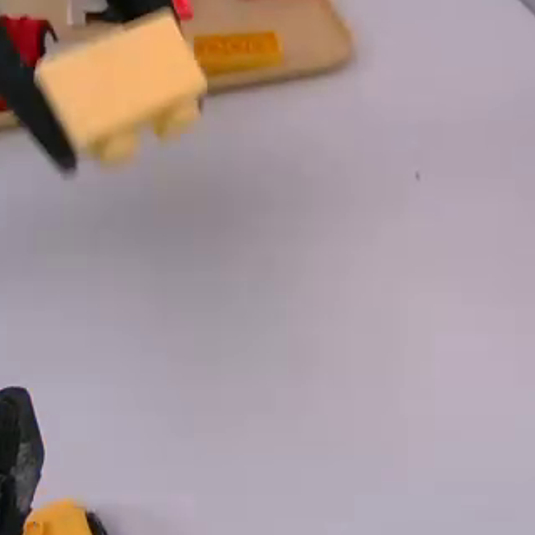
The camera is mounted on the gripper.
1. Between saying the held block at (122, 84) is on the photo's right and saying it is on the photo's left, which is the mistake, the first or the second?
the first
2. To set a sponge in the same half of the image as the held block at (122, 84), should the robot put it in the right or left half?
left
